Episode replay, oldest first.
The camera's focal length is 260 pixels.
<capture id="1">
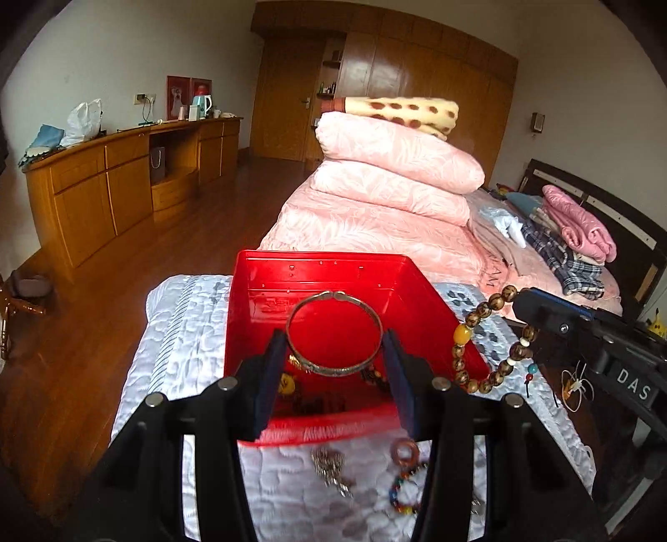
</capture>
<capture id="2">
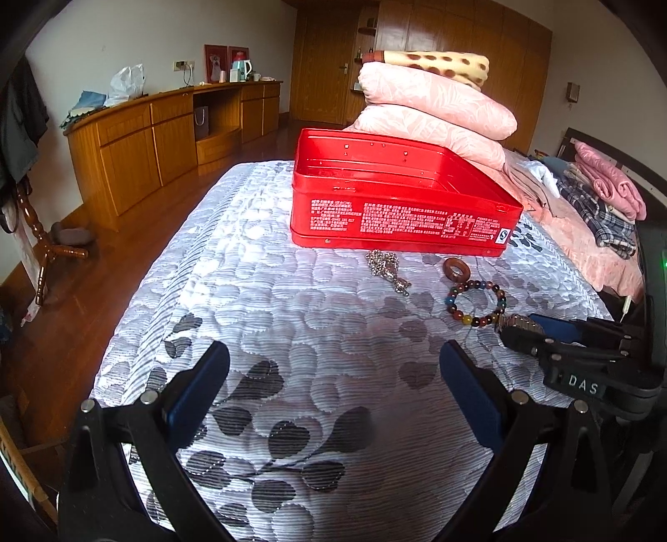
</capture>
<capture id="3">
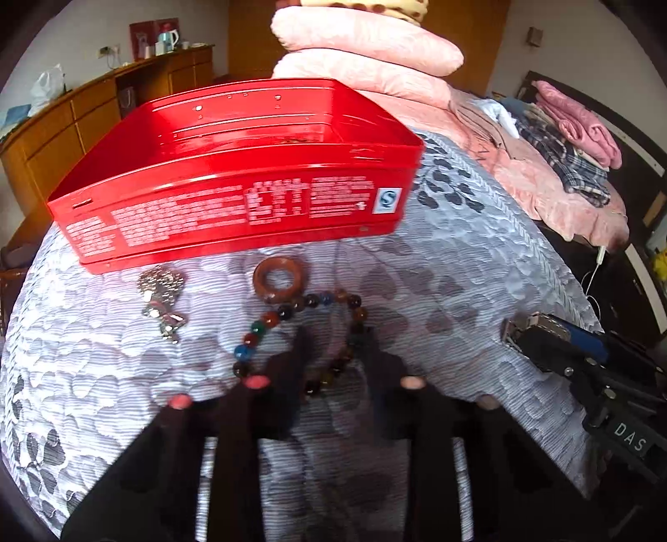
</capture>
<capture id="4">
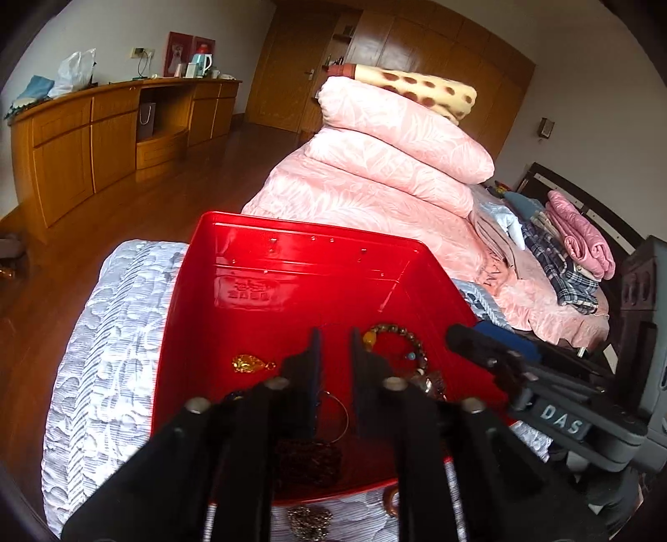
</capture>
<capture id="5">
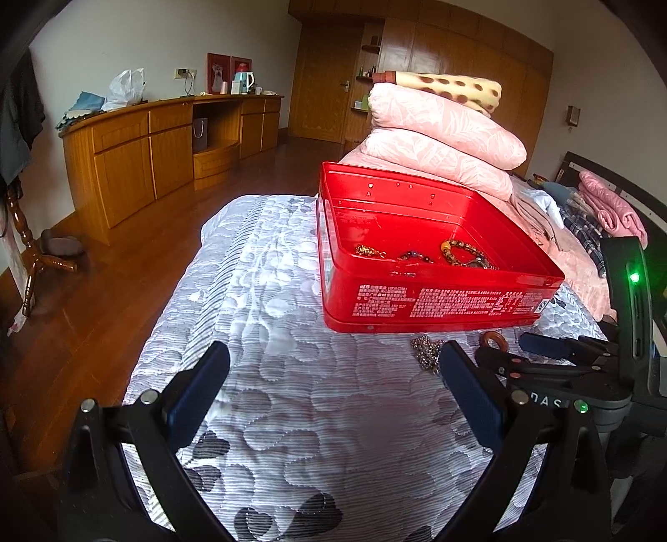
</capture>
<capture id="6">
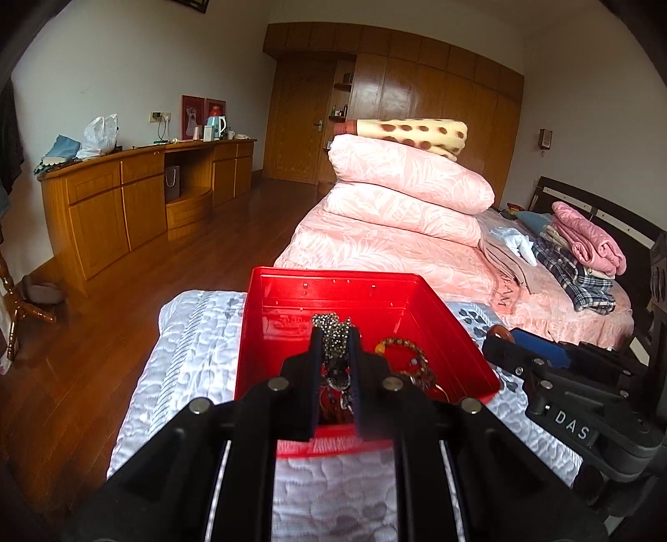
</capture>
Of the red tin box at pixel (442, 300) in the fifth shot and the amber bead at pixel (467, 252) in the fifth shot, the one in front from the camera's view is the red tin box.
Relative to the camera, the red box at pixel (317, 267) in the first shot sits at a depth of 14.2 inches.
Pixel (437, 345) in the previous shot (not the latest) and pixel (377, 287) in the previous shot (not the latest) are 3.2 inches apart.
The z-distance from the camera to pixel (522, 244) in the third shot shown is 7.9 inches.
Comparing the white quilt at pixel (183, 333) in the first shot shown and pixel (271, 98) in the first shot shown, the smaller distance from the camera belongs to the white quilt at pixel (183, 333) in the first shot shown.
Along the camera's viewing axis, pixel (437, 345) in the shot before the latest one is 7.6 inches out.
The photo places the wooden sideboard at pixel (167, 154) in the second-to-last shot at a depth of 46.8 inches.
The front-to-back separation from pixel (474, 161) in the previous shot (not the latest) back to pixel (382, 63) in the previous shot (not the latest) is 61.9 inches.
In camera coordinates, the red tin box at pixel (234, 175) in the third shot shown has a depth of 4.4 inches.
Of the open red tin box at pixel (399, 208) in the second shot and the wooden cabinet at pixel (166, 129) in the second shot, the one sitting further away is the wooden cabinet.
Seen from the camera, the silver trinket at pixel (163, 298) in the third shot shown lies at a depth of 4.9 inches.
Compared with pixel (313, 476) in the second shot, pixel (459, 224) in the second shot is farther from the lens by 5.1 inches.
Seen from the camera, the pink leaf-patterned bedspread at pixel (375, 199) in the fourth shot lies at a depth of 28.5 inches.
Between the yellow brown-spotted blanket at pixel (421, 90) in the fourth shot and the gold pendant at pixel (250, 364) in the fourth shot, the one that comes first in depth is the gold pendant.
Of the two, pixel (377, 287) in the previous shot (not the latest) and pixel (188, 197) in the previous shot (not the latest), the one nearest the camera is pixel (377, 287) in the previous shot (not the latest).
